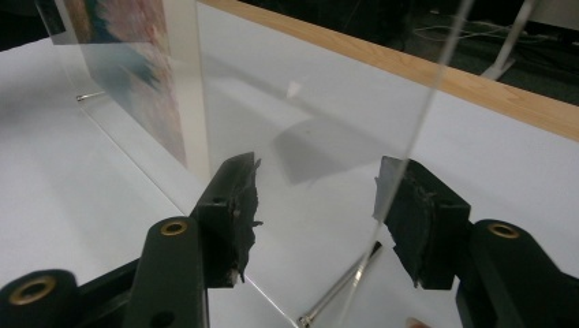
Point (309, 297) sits 169 mm from the camera.
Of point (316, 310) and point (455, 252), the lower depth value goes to point (455, 252).
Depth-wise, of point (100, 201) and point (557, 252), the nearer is point (557, 252).
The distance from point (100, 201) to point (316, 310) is 180 mm.
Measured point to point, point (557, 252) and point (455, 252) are 162 mm apart.
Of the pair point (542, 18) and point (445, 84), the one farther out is point (542, 18).
